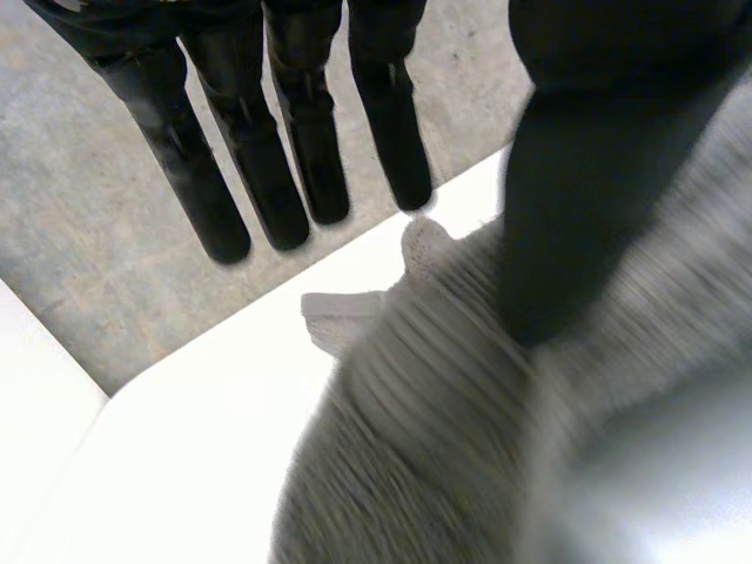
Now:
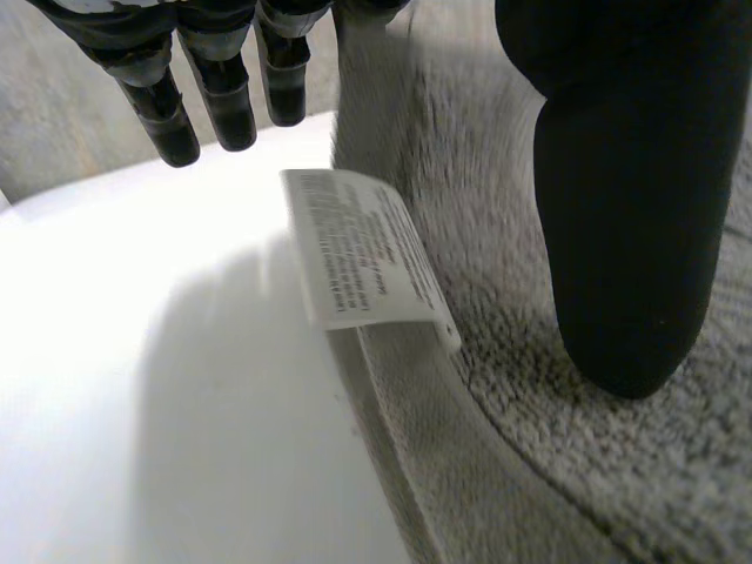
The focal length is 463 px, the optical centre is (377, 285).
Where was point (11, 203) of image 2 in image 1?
[109, 397]
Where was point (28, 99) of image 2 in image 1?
[109, 317]
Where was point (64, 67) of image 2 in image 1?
[129, 287]
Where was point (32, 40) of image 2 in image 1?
[106, 277]
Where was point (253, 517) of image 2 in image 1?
out of view
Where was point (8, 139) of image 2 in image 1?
[100, 349]
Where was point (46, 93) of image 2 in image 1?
[120, 309]
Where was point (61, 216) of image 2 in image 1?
[147, 401]
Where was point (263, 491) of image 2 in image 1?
out of view
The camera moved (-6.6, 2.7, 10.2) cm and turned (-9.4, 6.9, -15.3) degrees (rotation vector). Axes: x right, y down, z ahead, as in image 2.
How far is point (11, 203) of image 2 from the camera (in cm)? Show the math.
Match in image 1: (109, 397)
Lens distortion: small
Without the rotation = (109, 397) rotated by (9.4, -6.9, 15.3) degrees = (22, 239)
Disparity in y = 239 - 203 = 36 px
Pixels from centre = 239 - 285 = -46 px
Depth = (focal length · move down - pixels from centre · move ahead) / disparity = (463 · 2.7 - (-46) · 10.2) / 36 = (1250.1 - (-469.2)) / 36 = 1719.3 / 36 = 47.8 cm
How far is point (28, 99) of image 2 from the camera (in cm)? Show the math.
Match in image 1: (109, 317)
Lens distortion: small
Without the rotation = (109, 317) rotated by (9.4, -6.9, 15.3) degrees = (36, 154)
Disparity in y = 154 - 99 = 55 px
Pixels from centre = 154 - 285 = -131 px
Depth = (focal length · move down - pixels from centre · move ahead) / disparity = (463 · 2.7 - (-131) · 10.2) / 55 = (1250.1 - (-1336.2)) / 55 = 2586.3 / 55 = 47.0 cm
